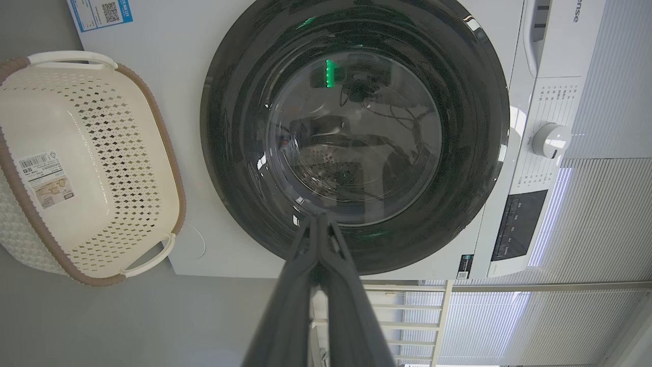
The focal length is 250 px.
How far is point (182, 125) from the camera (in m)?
0.418
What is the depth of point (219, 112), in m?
0.367
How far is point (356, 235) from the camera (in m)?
0.442
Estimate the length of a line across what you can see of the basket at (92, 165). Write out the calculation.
Actual size ≈ 29.1 cm
Edges: (92, 52), (92, 285)
Apparent size = 285 - 52 = 233 px
